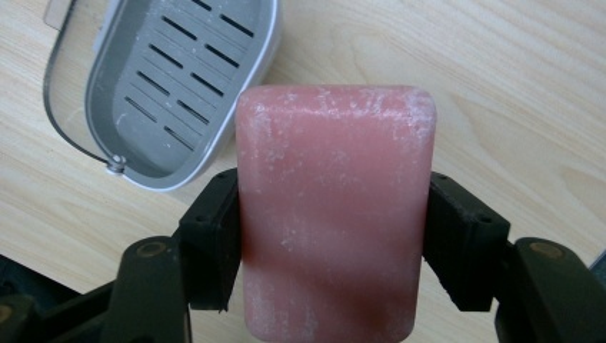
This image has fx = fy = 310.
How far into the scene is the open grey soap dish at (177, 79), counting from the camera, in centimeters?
16.9 cm
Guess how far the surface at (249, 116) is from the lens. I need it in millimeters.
74 mm
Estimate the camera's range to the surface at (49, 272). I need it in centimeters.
24.5 cm
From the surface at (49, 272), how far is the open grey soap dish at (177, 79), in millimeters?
202 mm
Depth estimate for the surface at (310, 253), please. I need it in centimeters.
8.1 cm
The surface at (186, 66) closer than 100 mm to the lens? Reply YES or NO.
NO
